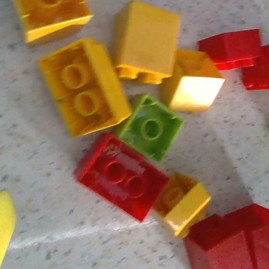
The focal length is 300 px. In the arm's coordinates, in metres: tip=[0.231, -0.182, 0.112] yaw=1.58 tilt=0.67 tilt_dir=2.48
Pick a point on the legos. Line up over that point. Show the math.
Legos: at (150, 126)
Where the gripper would land: (97, 164)
Error right in the picture ~ 0.033 m
Error up in the picture ~ 0.021 m
Picture right, in the arm's axes = (cos(yaw), sin(yaw)) = (cos(1.58), sin(1.58)) = (-0.009, 1.000)
Picture up, in the arm's axes = (-sin(yaw), cos(yaw)) = (-1.000, -0.009)
Move = error right * picture right + error up * picture up = 0.033 * (-0.009, 1.000) + 0.021 * (-1.000, -0.009) = (-0.021, 0.033) m
New position = tip + move = (0.231, -0.182) + (-0.021, 0.033) = (0.210, -0.149) m
Distance to move = sqrt((-0.021)**2 + 0.033**2) = 0.039 m
Lined up to begin with (within 0.02 m)? 0.039 >= 0.02, so no
